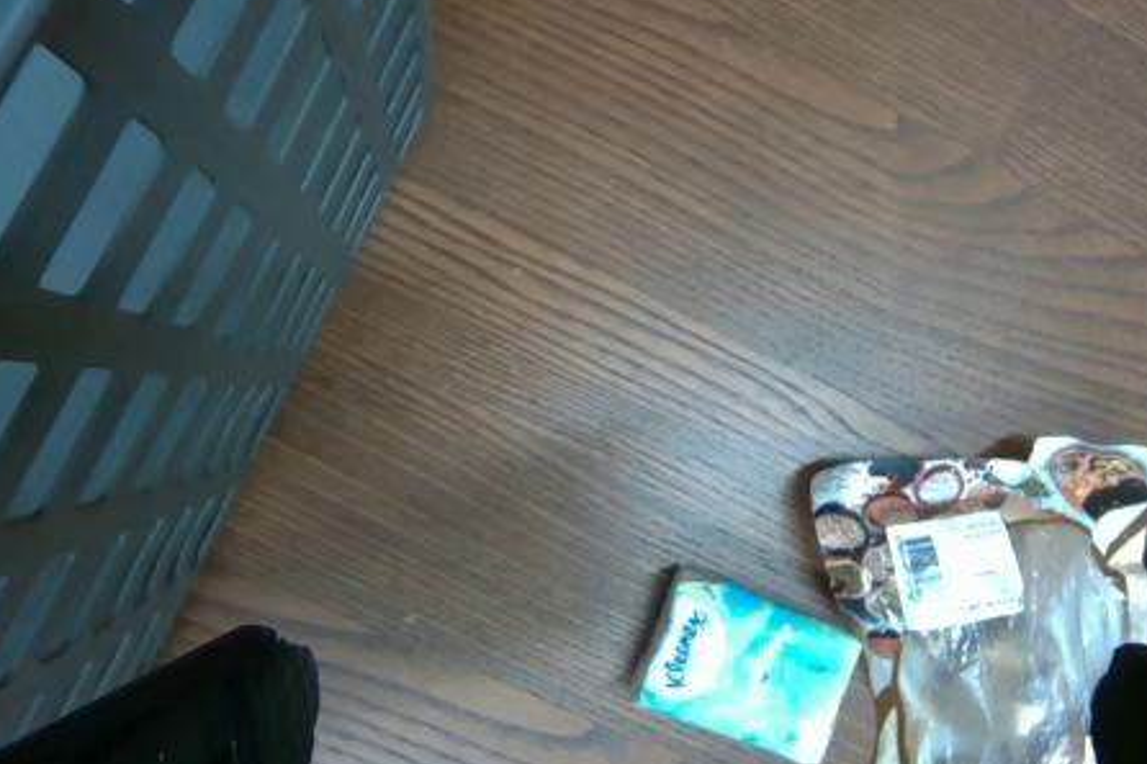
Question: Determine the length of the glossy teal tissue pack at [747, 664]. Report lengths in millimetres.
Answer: 75 mm

